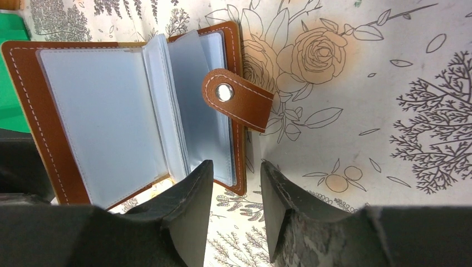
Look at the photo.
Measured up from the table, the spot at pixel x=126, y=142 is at 0.05 m.
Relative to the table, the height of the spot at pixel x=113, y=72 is 0.04 m.
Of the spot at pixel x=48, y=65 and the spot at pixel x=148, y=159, the spot at pixel x=148, y=159 is lower.
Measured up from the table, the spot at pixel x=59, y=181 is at 0.08 m.
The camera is 0.12 m above the table.
